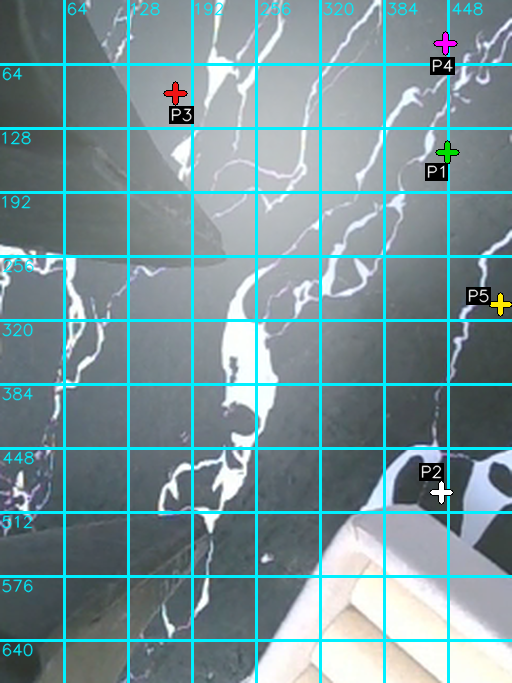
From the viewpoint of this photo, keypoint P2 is 16.0 centimeters away.
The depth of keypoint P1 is 16.7 centimeters.
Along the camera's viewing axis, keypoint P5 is 15.8 centimeters out.
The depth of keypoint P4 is 16.9 centimeters.
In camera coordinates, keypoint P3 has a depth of 20.8 centimeters.
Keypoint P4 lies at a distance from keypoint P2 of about 9.1 centimeters.
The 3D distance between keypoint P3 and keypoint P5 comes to 9.9 centimeters.
